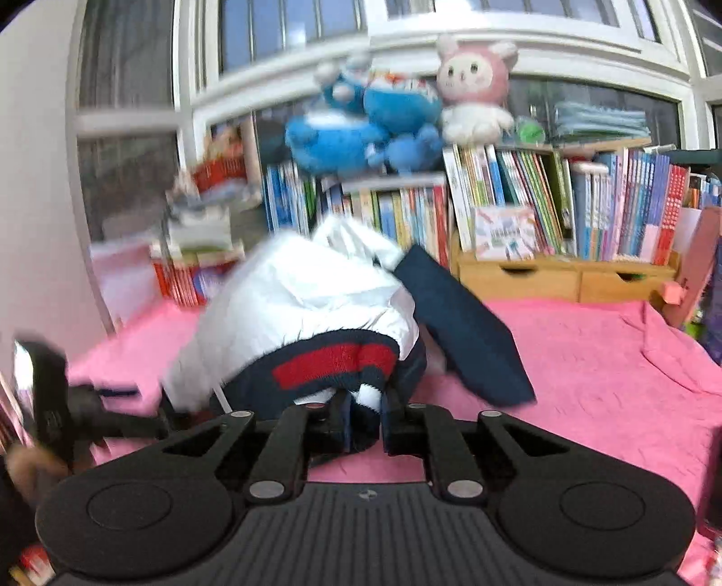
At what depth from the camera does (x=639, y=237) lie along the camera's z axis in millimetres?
491

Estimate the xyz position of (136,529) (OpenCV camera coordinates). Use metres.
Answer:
(-0.038, 0.036, 0.037)

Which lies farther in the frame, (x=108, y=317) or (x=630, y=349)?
(x=108, y=317)

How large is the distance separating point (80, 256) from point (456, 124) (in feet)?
2.758

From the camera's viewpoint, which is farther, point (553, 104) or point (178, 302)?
point (178, 302)

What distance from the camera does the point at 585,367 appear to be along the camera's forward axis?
15.27 inches

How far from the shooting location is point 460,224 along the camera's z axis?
62.2 cm

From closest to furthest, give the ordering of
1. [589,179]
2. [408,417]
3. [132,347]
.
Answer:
[408,417]
[589,179]
[132,347]

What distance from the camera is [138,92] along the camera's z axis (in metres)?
0.623

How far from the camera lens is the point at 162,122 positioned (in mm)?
717

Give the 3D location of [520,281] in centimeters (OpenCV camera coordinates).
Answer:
(27.6, -5.1, 56.3)

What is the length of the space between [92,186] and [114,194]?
0.073 m

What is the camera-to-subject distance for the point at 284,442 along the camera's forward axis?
73 mm

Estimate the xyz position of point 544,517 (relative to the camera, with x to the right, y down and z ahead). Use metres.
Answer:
(0.030, 0.035, 0.044)

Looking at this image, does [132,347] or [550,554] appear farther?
[132,347]

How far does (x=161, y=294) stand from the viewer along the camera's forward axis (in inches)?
30.77

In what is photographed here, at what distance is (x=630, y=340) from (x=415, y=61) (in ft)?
2.373

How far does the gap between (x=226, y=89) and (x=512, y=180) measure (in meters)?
0.803

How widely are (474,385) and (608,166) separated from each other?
0.484m

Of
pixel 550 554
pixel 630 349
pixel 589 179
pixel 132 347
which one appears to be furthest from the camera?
pixel 132 347

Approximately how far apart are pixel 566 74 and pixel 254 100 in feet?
2.617

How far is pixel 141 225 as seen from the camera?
72.2 cm

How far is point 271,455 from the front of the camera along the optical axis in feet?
0.219
